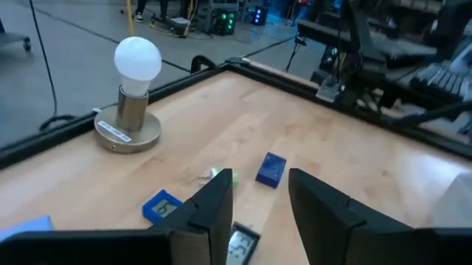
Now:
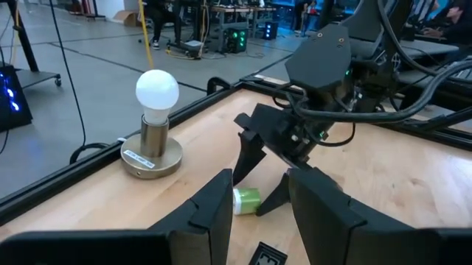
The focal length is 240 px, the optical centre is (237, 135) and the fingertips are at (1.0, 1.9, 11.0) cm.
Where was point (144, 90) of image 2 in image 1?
[124, 57]
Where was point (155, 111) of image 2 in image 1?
[135, 82]
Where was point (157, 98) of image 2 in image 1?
[138, 67]
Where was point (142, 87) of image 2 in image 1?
[122, 53]
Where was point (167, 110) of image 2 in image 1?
[147, 82]
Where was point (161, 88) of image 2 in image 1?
[143, 57]
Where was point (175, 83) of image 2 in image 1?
[158, 54]
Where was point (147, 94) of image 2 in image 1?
[126, 62]
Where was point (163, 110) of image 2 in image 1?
[143, 82]
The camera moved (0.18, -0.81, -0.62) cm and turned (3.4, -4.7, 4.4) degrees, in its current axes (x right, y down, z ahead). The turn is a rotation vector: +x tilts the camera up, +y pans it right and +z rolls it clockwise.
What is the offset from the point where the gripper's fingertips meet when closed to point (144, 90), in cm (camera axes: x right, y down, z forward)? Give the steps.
Match in image 1: (124, 57)
Lens distortion: small
Corrected for the turn = (124, 57) rotated by (-3.4, 4.7, -4.4) degrees = (144, 83)
Parallax in y = 83 - 90 = -7 px, too small to triangulate
Depth by eye ≈ 31.7 cm
Right of the camera = (x - centre x) × depth / focal length = (144 - 237) × 31.7 / 240 = -12.3 cm
Down from the camera = (y - centre y) × depth / focal length = (90 - 135) × 31.7 / 240 = -5.9 cm
From the fingertips = (right, down, depth) - fingertips = (-12.3, -5.9, 31.7) - (1.0, 1.9, 11.0) = (-13.3, -7.8, 20.7) cm
Between the fingers? no
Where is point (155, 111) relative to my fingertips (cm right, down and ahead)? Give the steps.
Match in image 1: (135, 82)
Lens distortion: small
Corrected for the turn = (135, 82) rotated by (-3.4, 4.7, -4.4) degrees = (155, 105)
Parallax in y = 105 - 111 = -6 px, too small to triangulate
Depth by eye ≈ 33.2 cm
Right of the camera = (x - centre x) × depth / focal length = (155 - 237) × 33.2 / 240 = -11.3 cm
Down from the camera = (y - centre y) × depth / focal length = (111 - 135) × 33.2 / 240 = -3.3 cm
From the fingertips = (right, down, depth) - fingertips = (-11.3, -3.3, 33.2) - (1.0, 1.9, 11.0) = (-12.3, -5.2, 22.2) cm
Between the fingers? no
